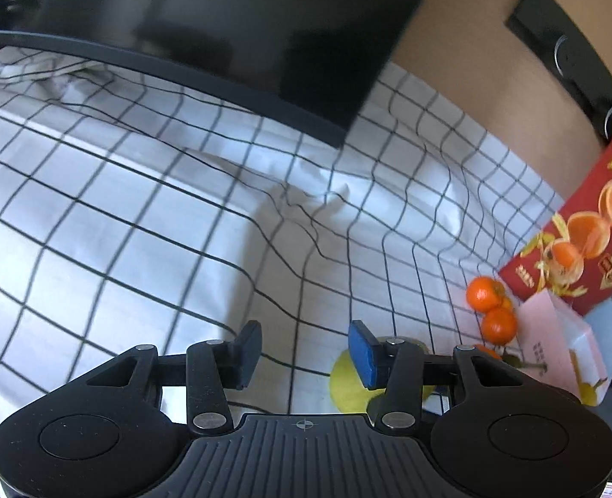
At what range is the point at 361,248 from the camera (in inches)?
13.07

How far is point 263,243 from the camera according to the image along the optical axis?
22.4cm

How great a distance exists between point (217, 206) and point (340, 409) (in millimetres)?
160

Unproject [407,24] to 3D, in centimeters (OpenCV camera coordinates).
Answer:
(7.6, -16.8, 18.9)

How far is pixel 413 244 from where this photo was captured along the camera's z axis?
0.377 m

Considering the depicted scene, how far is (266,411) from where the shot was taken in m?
0.174

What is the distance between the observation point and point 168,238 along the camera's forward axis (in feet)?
0.599

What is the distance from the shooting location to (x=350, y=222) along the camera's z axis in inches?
13.17

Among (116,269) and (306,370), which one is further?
(306,370)

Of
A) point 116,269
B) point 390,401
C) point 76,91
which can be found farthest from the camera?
point 76,91

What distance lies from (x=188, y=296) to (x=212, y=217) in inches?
2.27

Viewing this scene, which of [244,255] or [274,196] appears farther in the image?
[274,196]

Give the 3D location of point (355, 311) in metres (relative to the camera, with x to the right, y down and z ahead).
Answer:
(0.042, 0.053, 0.268)

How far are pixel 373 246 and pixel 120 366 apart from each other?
11.76 inches

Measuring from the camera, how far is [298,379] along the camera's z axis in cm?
20.4

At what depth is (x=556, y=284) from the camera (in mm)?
397

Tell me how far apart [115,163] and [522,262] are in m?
0.538

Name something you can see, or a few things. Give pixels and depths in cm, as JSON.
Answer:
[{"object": "pink paper bag", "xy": [560, 344], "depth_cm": 29.4}]
